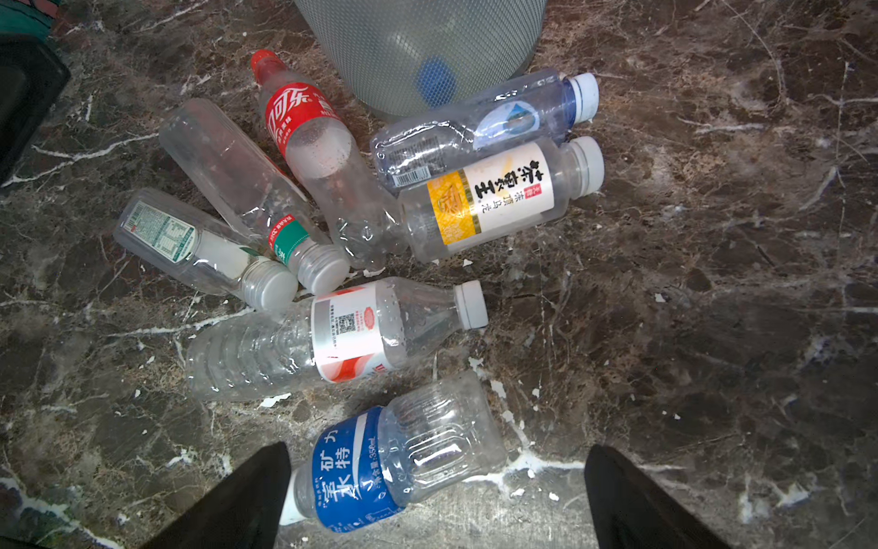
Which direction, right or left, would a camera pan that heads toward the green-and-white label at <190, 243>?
Left.
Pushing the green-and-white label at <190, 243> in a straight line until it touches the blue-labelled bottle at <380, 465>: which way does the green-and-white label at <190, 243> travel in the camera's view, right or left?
Right.
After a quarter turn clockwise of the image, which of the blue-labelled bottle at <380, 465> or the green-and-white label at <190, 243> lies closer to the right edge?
The green-and-white label.
